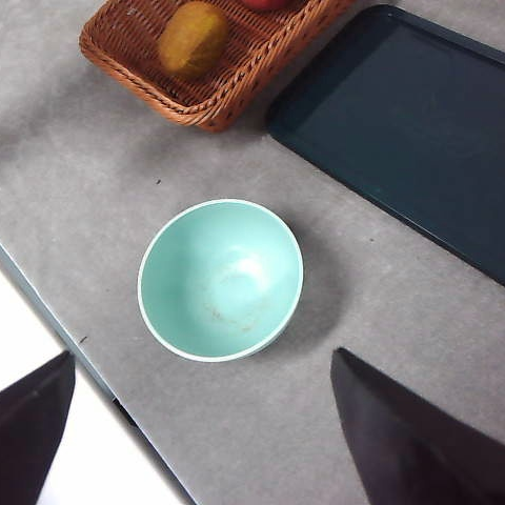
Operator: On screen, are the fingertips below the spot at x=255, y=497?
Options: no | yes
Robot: no
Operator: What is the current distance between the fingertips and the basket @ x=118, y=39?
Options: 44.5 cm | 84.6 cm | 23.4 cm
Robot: 44.5 cm
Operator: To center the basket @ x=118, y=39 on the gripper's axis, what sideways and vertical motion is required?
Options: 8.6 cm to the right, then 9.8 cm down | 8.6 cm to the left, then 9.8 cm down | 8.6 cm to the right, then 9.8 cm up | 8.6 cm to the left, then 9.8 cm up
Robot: 8.6 cm to the left, then 9.8 cm up
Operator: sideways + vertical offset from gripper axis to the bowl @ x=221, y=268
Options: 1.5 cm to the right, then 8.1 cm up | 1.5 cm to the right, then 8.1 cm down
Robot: 1.5 cm to the right, then 8.1 cm down
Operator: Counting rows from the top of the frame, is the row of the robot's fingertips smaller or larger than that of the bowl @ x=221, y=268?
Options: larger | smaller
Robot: larger
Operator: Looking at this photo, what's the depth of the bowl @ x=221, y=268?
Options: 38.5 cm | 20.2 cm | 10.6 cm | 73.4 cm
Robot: 38.5 cm
